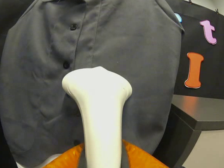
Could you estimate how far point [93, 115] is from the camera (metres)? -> 0.127m
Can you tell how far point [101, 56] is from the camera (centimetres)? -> 24.7cm
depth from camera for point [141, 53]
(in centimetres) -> 23.9cm
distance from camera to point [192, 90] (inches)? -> 36.1in
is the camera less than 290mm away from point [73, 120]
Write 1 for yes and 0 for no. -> 1
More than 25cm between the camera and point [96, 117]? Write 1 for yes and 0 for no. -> 0
